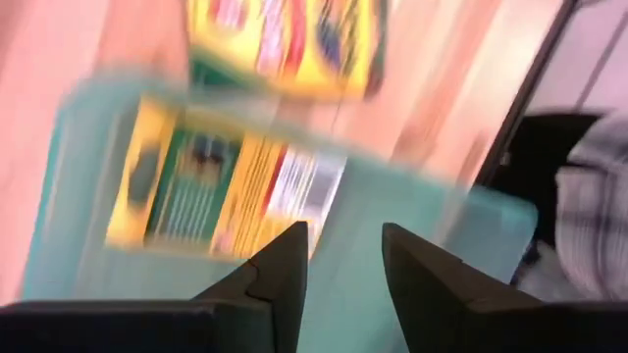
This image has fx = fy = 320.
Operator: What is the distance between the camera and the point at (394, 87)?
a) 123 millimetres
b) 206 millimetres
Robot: b
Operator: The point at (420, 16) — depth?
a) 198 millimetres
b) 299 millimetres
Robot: a
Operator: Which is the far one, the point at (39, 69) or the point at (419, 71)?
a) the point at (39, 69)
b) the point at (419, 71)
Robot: b
